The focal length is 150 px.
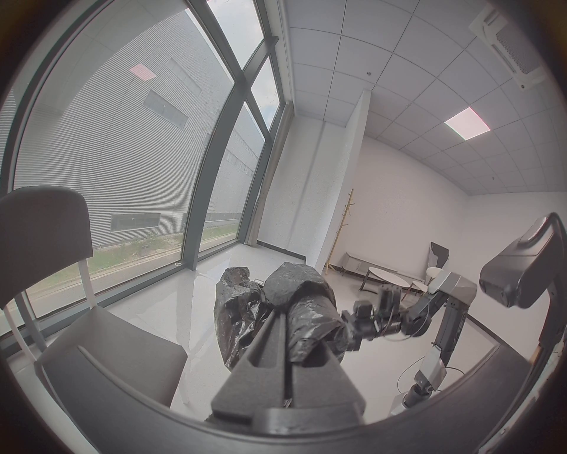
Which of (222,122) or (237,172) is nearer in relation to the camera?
(222,122)

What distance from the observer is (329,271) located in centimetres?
286.4

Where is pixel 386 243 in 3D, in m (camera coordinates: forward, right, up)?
(2.764, 2.102, -0.325)

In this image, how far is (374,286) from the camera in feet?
8.409

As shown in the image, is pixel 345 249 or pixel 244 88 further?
pixel 345 249

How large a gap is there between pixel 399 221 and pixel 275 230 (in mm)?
2598

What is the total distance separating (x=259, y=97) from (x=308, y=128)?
1.358 metres

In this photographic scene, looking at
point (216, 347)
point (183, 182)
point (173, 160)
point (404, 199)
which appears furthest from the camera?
point (404, 199)

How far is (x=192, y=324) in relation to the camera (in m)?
0.842

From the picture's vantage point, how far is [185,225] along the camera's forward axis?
142.0 centimetres

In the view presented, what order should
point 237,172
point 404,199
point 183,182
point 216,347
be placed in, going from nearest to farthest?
1. point 216,347
2. point 183,182
3. point 237,172
4. point 404,199

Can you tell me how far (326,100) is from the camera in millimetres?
2091

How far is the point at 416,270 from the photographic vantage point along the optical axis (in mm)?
2707

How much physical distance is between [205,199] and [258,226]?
1.653 metres

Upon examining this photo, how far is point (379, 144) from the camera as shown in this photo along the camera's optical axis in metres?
2.660

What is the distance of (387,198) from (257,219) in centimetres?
264.6

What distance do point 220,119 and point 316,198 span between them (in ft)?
7.107

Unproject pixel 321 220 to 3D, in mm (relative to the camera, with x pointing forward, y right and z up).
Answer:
(2633, 668, 130)

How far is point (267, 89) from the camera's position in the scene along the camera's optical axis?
185.1 cm

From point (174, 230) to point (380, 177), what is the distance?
348.4 cm

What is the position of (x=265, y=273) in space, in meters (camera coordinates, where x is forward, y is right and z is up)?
(2.014, -0.233, -0.608)

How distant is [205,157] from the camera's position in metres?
1.339

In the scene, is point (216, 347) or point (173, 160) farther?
point (173, 160)
